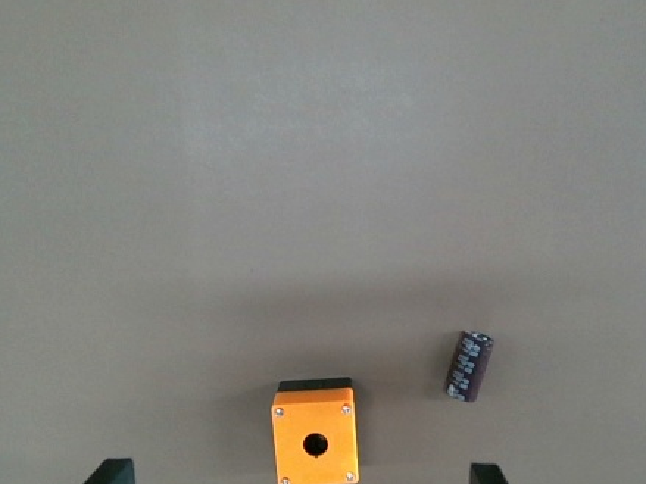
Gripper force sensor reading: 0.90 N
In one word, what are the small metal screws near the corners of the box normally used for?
Fastening
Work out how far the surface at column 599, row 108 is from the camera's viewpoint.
51.1 centimeters.
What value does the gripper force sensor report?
0.90 N
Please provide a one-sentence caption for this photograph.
An orange and black box and a small dark cylinder rest on a plain grey surface.
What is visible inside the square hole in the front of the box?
The hole is round, not square.
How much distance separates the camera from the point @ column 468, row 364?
51.5 centimeters.
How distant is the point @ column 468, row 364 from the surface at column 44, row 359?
40.4 centimeters.
